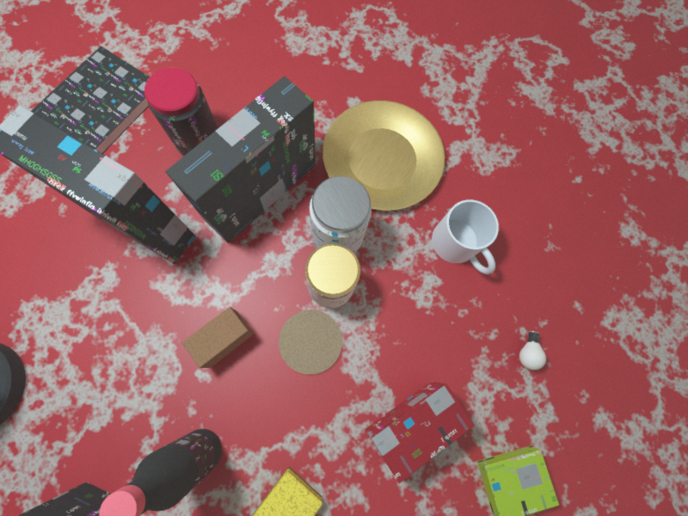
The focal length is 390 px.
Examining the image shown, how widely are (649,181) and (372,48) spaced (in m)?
0.57

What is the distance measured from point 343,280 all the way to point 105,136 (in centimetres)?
48.2

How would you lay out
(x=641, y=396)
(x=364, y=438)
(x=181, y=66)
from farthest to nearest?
(x=181, y=66) → (x=641, y=396) → (x=364, y=438)

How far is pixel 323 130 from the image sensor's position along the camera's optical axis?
69.6 centimetres

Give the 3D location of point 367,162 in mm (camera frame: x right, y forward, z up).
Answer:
(42, 680, 169)

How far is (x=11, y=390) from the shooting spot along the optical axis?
0.53 meters

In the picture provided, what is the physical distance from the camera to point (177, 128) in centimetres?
57.3

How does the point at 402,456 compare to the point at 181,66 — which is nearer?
the point at 402,456

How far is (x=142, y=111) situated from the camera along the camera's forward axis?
0.68 m

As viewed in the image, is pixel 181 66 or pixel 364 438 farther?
pixel 181 66

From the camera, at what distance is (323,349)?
590 millimetres

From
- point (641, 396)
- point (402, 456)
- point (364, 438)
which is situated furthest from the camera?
point (641, 396)

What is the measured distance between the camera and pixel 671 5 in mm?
826

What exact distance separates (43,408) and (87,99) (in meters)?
0.50

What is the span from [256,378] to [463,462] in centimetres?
32.8

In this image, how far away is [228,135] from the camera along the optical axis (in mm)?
491

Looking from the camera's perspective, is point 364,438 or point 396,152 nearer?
point 364,438

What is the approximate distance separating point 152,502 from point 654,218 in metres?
0.85

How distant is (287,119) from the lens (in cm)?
50.2

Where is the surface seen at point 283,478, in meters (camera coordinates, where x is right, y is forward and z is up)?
(-0.082, 0.519, -0.297)

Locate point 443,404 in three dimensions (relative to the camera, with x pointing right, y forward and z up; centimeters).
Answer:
(13.1, 50.7, -19.3)

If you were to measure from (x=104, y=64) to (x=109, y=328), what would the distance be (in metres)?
0.47

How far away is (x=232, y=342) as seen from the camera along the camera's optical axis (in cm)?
53.7
